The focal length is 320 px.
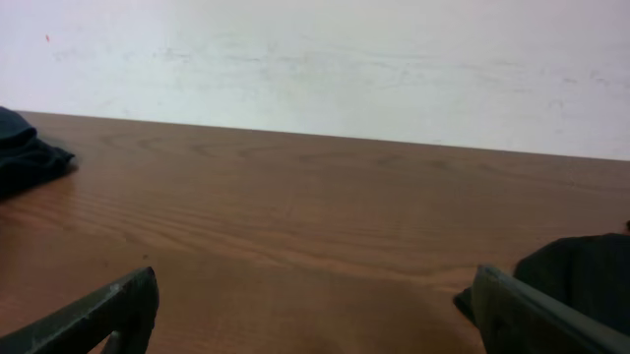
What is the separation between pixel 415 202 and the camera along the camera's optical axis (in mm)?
432

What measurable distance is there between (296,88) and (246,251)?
33.4cm

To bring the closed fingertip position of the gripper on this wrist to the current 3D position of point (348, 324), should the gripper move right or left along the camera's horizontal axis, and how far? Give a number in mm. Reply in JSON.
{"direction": "right", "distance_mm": 32}

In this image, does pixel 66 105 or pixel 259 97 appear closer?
pixel 259 97

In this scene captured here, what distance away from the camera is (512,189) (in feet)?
1.507

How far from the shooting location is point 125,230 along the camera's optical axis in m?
0.380

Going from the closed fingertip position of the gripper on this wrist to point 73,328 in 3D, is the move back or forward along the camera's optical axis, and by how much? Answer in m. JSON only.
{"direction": "back", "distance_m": 0.032}

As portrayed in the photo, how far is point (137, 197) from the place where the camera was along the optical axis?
442 millimetres

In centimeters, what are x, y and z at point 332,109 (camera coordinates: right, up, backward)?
(3.7, 12.0, -58.2)

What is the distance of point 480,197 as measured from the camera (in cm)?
44.3

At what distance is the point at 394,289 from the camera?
0.305m

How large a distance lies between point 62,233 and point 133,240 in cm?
9.1

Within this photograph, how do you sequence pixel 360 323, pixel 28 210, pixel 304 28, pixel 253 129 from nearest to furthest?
pixel 360 323, pixel 28 210, pixel 304 28, pixel 253 129

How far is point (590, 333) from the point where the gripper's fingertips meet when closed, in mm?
63

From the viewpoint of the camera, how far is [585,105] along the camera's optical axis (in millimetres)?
492

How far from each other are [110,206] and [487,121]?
1.926 ft

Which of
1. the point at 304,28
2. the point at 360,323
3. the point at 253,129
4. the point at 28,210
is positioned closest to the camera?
the point at 360,323

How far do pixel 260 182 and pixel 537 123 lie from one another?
45.7 centimetres

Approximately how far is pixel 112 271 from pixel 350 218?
0.878 ft

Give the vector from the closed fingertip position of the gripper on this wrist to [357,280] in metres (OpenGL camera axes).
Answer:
(0.045, -0.069, -0.220)

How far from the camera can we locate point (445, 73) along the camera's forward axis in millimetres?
508

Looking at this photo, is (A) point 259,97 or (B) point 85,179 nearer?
(B) point 85,179

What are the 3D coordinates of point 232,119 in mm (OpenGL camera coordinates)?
(-159, 113, -640)

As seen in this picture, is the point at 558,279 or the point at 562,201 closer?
the point at 558,279

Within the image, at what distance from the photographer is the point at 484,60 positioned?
1.599ft

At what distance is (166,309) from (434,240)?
287 mm

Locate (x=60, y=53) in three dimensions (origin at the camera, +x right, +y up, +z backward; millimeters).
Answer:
(-524, 255, -658)
